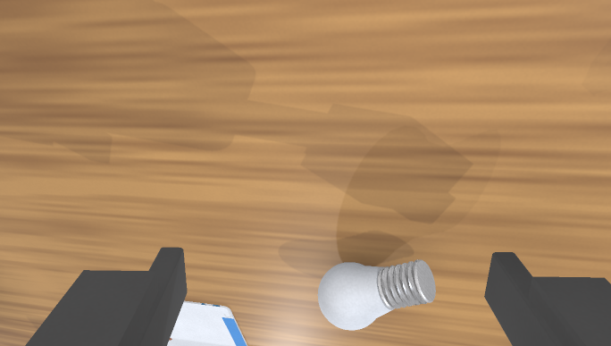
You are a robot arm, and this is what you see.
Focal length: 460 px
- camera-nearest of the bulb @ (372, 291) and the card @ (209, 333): the bulb
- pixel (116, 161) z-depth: 0.159 m
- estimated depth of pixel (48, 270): 0.228 m
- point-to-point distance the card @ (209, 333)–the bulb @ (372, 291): 0.118 m
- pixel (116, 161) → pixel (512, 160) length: 0.125 m
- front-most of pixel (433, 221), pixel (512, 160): pixel (512, 160)
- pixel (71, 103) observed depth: 0.144 m
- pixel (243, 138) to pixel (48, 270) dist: 0.151 m
